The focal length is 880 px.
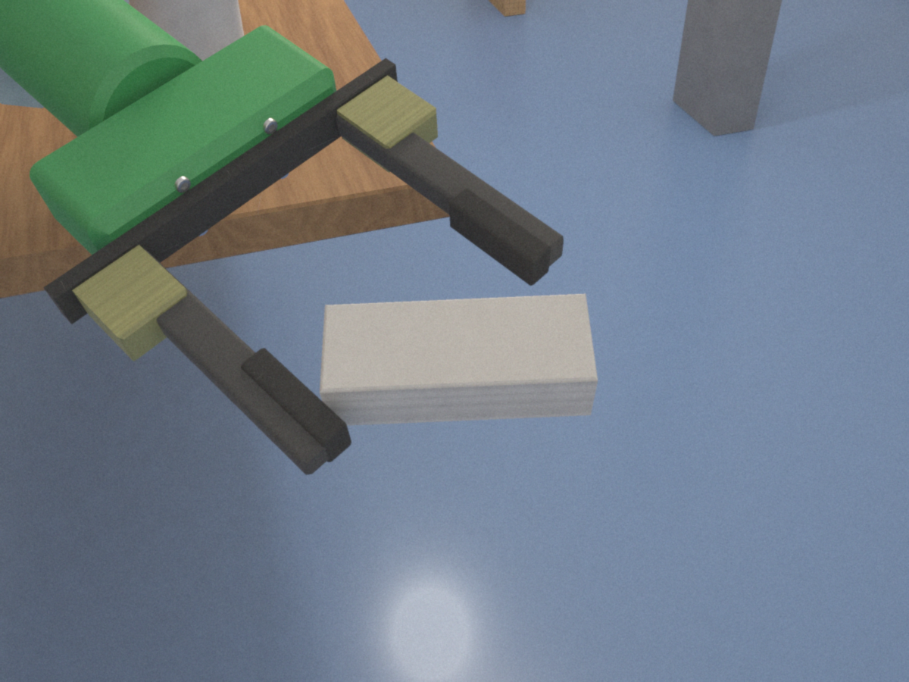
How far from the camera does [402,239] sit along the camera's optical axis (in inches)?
72.65

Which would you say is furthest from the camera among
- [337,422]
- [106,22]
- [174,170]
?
[106,22]

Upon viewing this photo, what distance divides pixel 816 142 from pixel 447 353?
216.1 cm

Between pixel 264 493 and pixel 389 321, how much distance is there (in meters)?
1.145

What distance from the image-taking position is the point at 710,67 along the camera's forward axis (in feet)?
6.956

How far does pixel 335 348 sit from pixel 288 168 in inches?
3.33

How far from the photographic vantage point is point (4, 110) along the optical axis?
657 millimetres

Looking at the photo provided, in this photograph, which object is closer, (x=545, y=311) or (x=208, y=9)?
(x=545, y=311)

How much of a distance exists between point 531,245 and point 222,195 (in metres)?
0.098

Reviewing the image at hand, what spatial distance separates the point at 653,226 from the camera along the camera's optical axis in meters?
1.865

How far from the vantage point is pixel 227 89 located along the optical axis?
28.3 cm

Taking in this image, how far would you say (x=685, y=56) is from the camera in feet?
7.276

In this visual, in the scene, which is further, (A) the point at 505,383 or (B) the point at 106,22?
(B) the point at 106,22

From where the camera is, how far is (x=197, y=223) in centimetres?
27.1

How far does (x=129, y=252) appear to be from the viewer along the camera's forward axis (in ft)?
0.840

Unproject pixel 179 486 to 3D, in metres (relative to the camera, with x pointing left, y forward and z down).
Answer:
(0.421, 1.337, 0.222)

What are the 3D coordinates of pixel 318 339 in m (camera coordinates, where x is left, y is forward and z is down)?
(0.248, 1.597, -0.002)
